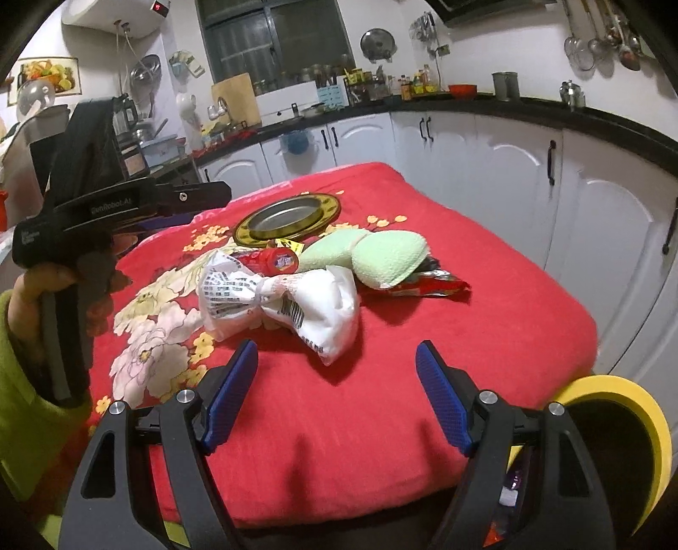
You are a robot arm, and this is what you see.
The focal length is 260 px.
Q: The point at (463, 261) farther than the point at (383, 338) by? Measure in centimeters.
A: Close to 5cm.
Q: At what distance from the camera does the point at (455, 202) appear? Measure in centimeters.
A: Around 109cm.
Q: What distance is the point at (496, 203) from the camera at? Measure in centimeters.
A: Maybe 79cm.
